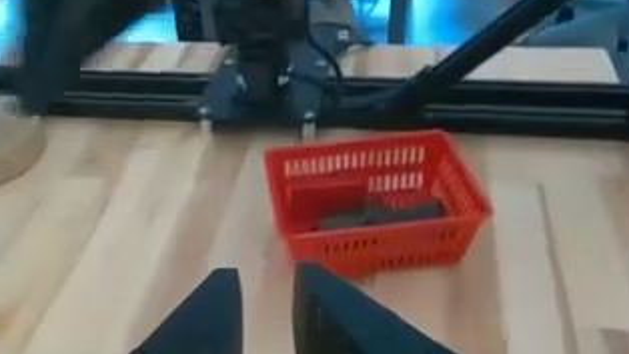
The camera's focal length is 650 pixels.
What's the camera's distance to the red basket located at (373, 173)? [centimetres]

56.7

How far away from the viewer does the spot at (543, 67) sit? [centimetres]

75.6

Compute the depth of the spot at (623, 353) in camera coordinates. [centimetres]

45.4

So how far away from us is the spot at (449, 215) in this picture? [centimetres]

53.9

Relative to the camera, is the spot at (37, 89) nearer than the spot at (373, 79)?

Yes.

Is the spot at (355, 87) at less than 200 cm from the camera?

Yes.

